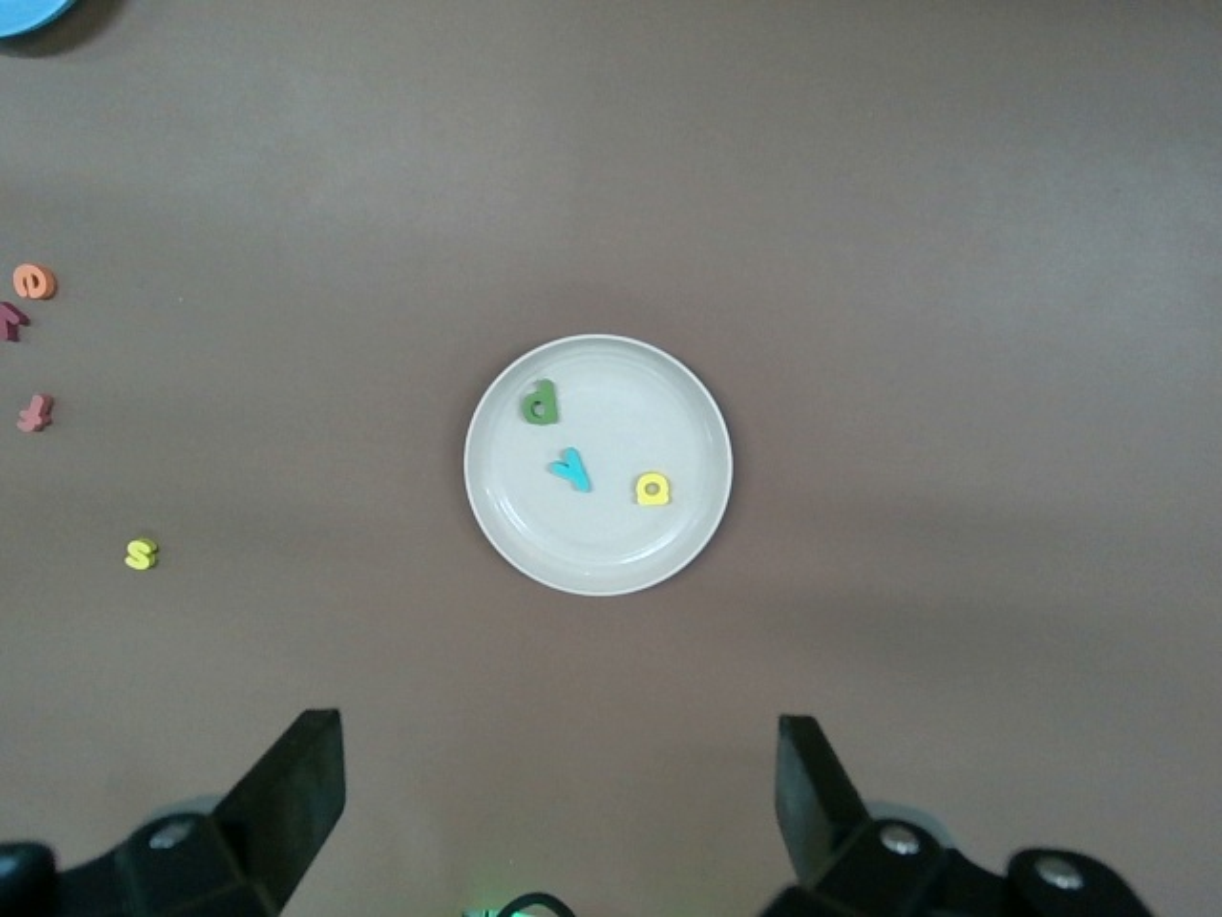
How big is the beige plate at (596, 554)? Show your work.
True span ≈ 20.1 cm
Opposite edges: (464, 465), (734, 465)
Apparent span = 734 - 464 = 270 px
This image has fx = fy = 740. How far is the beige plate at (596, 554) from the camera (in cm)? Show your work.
Distance from the camera = focal length × true span / apparent span = 740 × 20.1 / 270 = 55.1 cm
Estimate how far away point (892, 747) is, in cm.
60.7
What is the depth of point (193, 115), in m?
0.532
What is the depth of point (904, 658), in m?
0.591
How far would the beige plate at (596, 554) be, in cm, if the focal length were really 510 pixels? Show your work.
Distance from the camera = focal length × true span / apparent span = 510 × 20.1 / 270 = 38.0 cm
